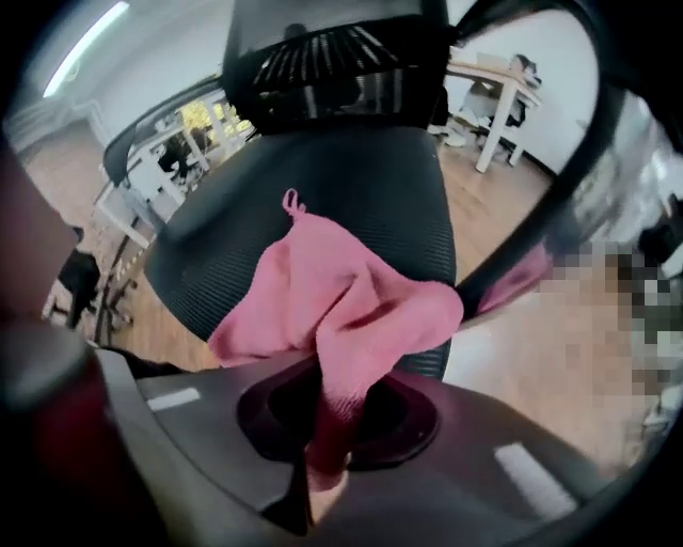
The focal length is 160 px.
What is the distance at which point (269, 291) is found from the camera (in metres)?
0.109

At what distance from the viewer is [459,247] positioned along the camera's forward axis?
1.876ft

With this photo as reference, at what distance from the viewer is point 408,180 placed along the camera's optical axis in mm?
154

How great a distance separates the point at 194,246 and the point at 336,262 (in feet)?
0.584

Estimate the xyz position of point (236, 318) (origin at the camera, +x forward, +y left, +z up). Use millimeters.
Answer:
(105, 79, -38)

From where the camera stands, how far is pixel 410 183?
152 mm

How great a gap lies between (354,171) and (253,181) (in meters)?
0.147

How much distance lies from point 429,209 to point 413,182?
0.143ft

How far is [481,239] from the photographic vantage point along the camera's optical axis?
22.58 inches

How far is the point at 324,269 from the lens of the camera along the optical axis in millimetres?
109

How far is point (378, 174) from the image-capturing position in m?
0.165

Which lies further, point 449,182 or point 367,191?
point 449,182

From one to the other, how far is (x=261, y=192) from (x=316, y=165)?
0.263 ft

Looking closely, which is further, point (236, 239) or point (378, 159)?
point (378, 159)

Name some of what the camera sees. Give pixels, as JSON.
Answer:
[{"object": "pink cloth", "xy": [342, 299]}]

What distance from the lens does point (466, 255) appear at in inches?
21.59

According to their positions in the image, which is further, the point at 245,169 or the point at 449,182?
the point at 449,182

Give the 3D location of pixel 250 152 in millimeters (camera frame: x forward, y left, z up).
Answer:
(282, 203, 255)
